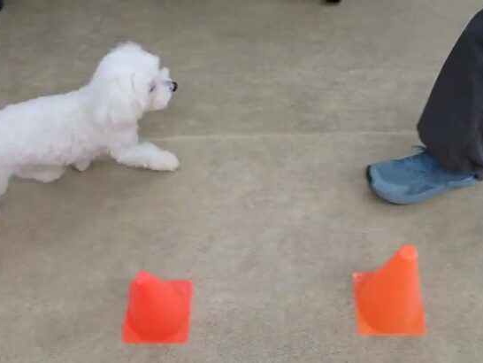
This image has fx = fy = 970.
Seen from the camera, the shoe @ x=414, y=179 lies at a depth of 88.2 inches.
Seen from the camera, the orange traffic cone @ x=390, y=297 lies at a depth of 79.3 inches.
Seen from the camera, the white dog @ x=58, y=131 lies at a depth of 85.0 inches.
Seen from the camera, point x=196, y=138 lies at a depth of 94.8 inches.
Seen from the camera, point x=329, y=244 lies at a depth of 87.1 inches.
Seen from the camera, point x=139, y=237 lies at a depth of 88.4 inches.
